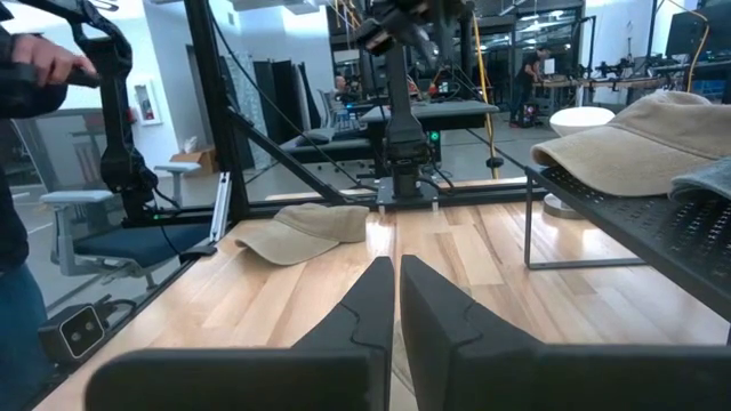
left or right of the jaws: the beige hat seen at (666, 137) right
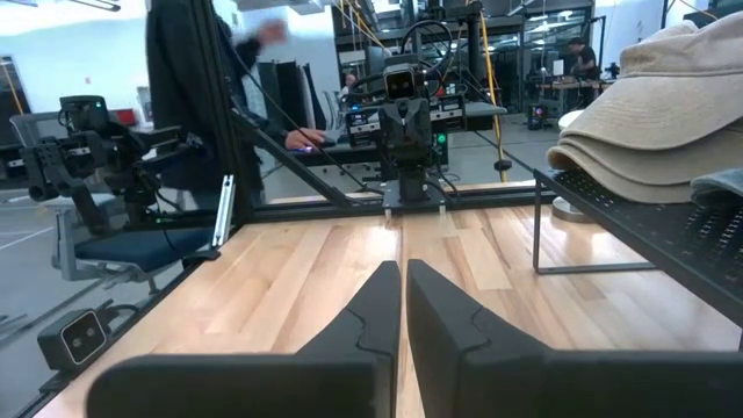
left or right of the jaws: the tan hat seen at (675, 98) right
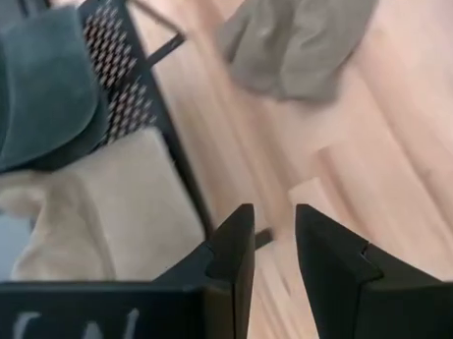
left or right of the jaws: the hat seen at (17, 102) left
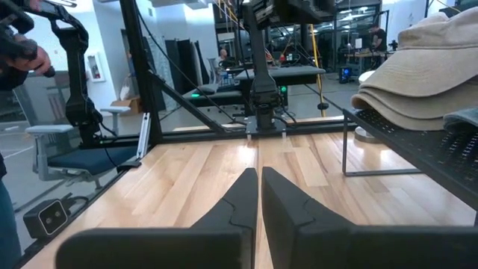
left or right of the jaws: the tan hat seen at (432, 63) right
